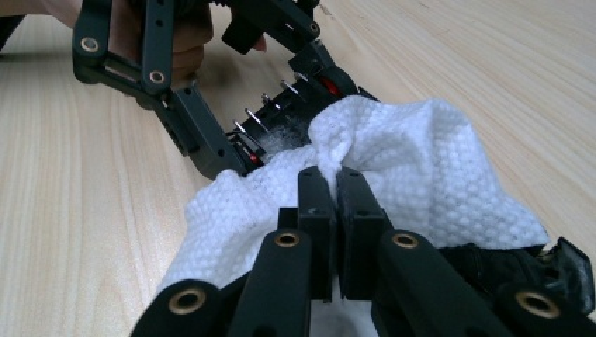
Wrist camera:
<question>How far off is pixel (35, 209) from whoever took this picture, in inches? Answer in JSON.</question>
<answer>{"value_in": 6.1}</answer>
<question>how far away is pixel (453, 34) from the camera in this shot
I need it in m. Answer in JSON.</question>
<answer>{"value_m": 0.237}</answer>
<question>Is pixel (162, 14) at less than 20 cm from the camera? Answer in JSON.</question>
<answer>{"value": true}</answer>
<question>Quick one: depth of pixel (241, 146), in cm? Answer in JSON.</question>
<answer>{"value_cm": 13.3}</answer>
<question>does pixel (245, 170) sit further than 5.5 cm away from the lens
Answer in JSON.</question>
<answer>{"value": true}</answer>
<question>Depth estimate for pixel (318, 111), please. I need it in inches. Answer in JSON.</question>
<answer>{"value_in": 5.4}</answer>
